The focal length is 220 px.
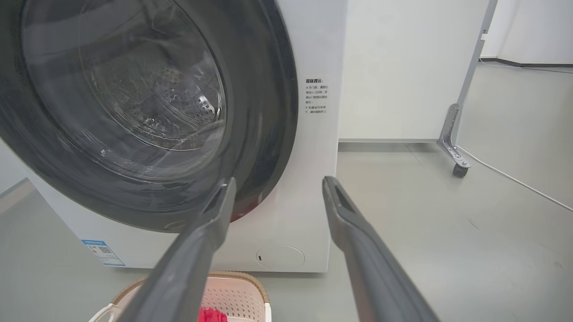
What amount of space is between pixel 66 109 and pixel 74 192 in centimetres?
14.4

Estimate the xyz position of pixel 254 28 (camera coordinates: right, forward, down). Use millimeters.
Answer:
(-32, 226, -136)

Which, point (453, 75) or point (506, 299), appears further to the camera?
point (453, 75)

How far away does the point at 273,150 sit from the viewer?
0.969 feet

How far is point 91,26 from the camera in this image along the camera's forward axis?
29.3 centimetres

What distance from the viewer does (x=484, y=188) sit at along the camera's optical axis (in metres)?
0.771

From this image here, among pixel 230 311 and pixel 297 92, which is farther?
pixel 230 311

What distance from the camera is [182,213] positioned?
37.4cm

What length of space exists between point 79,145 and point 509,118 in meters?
1.867

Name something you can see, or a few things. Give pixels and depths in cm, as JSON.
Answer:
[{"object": "basket", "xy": [237, 295], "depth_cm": 40.2}]

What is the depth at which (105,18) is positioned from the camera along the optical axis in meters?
0.288

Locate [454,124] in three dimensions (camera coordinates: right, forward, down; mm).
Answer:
(709, 901, -146)

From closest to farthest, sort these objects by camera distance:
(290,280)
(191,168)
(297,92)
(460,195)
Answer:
(297,92), (191,168), (290,280), (460,195)

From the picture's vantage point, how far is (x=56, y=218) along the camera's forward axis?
30.39 inches

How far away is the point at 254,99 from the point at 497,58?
9.961 ft

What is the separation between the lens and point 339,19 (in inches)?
9.57

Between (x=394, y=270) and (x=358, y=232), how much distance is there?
1.6cm

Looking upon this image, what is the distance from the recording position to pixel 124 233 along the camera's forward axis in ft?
1.558
